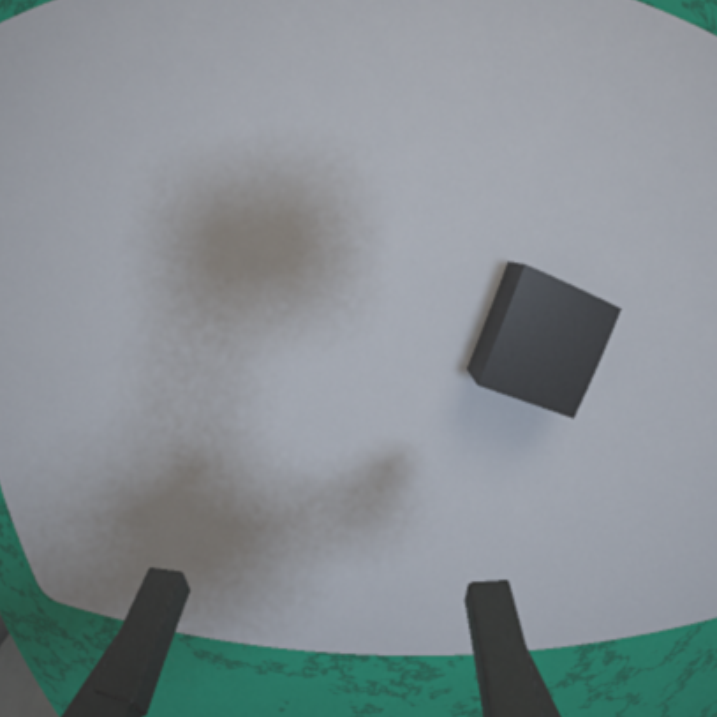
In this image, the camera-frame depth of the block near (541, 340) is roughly 12.6 cm.
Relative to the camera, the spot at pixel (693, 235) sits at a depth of 13.0 cm.
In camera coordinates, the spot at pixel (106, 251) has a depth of 14.1 cm.
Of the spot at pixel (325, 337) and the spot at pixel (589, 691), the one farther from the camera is the spot at pixel (589, 691).
